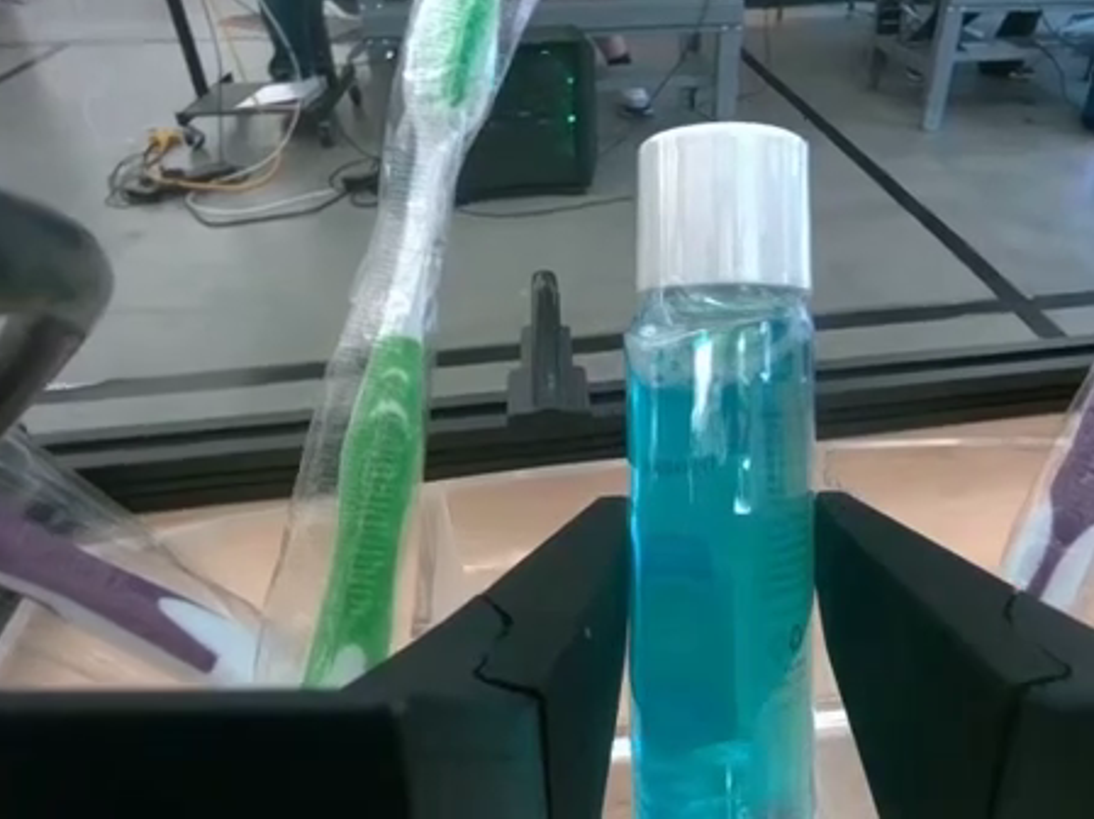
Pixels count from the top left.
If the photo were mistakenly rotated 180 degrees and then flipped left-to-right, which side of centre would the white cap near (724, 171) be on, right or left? Right.
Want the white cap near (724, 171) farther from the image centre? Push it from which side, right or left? Left.
